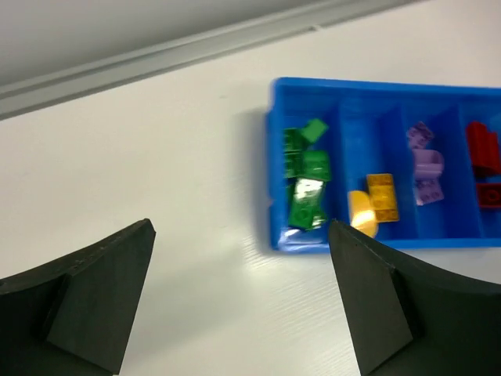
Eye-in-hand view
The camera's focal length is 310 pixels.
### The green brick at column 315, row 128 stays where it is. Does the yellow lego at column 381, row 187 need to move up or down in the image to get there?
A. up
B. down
A

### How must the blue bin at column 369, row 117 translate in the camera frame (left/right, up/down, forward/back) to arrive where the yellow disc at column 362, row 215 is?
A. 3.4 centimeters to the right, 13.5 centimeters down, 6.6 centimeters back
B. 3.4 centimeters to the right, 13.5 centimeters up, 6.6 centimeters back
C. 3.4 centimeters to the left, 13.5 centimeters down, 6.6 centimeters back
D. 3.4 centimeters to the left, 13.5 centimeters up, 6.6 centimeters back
C

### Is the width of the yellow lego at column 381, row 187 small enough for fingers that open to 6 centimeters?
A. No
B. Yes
B

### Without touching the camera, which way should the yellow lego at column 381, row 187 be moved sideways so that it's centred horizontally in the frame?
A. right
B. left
B

